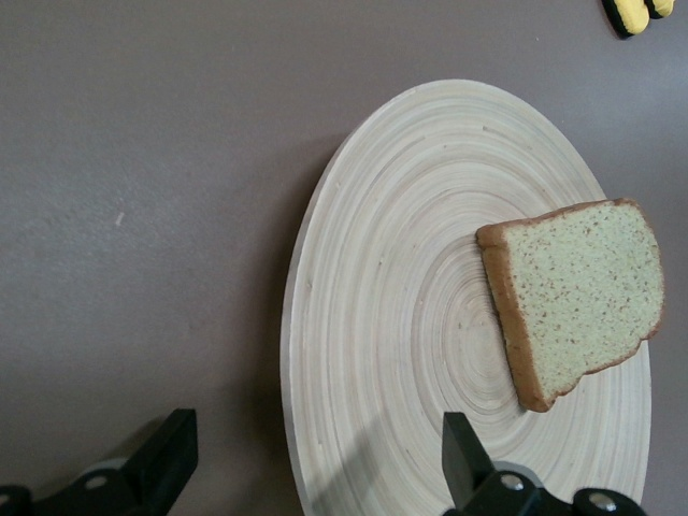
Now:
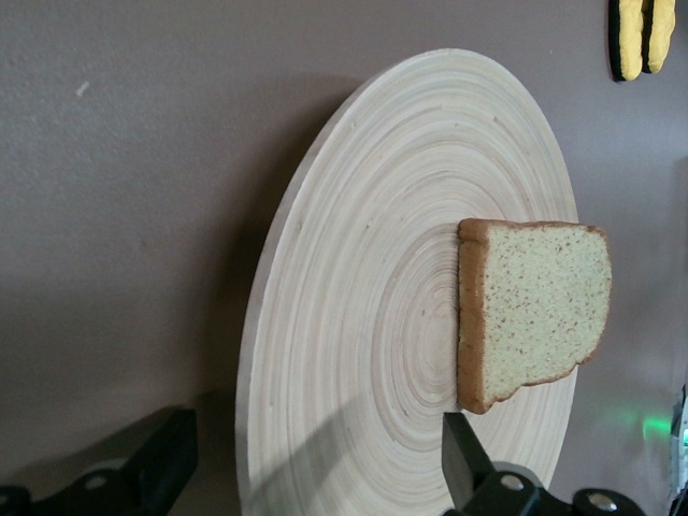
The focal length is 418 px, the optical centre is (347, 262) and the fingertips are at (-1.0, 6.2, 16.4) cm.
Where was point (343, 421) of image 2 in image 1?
[399, 444]
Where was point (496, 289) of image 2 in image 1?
[528, 287]
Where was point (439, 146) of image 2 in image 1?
[433, 171]
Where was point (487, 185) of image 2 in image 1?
[495, 189]
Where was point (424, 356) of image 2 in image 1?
[471, 366]
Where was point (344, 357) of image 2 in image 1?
[386, 385]
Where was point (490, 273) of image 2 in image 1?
[518, 273]
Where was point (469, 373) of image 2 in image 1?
[522, 373]
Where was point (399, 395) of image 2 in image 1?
[453, 408]
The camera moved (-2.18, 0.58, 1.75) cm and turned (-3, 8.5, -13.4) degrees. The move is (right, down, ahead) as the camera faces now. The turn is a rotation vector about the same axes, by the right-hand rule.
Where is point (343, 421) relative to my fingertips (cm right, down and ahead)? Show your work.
In image 1: (399, 444)
Lens distortion: small
Without the rotation = (399, 444) rotated by (3, -8.5, 13.4) degrees = (297, 418)
Disparity in x = 297 - 343 = -46 px
Pixels from centre = 297 - 347 = -50 px
Depth = (focal length × move right - pixels from centre × move ahead) / disparity = (418 × (-2.18) - (-50) × 1.75) / (-46) = (-911.24 - (-87.5)) / (-46) = -823.74 / (-46) = 17.9 cm
Right of the camera = (x - centre x) × depth / focal length = (343 - 347) × 17.9 / 418 = -0.2 cm
Down from the camera = (y - centre y) × depth / focal length = (421 - 262) × 17.9 / 418 = 6.8 cm
Offset = (right, down, depth) - fingertips = (-0.2, 6.8, 17.9) - (-1.0, 6.2, 16.4) = (0.8, 0.6, 1.5) cm
If I closed now, would that point be between the fingertips? maybe
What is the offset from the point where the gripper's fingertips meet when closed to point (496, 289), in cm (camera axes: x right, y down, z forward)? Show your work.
In image 1: (528, 287)
Lens distortion: small
Without the rotation = (528, 287) rotated by (3, -8.5, 13.4) degrees = (451, 297)
Disparity in x = 451 - 496 = -45 px
Pixels from centre = 451 - 347 = 104 px
Depth = (focal length × move right - pixels from centre × move ahead) / disparity = (418 × (-2.18) - 104 × 1.75) / (-45) = (-911.24 - 182) / (-45) = -1093.24 / (-45) = 24.3 cm
Right of the camera = (x - centre x) × depth / focal length = (496 - 347) × 24.3 / 418 = 8.7 cm
Down from the camera = (y - centre y) × depth / focal length = (289 - 262) × 24.3 / 418 = 1.6 cm
Offset = (right, down, depth) - fingertips = (8.7, 1.6, 24.3) - (-1.0, 6.2, 16.4) = (9.7, -4.6, 7.9) cm
If I closed now, would that point be between the fingertips? no
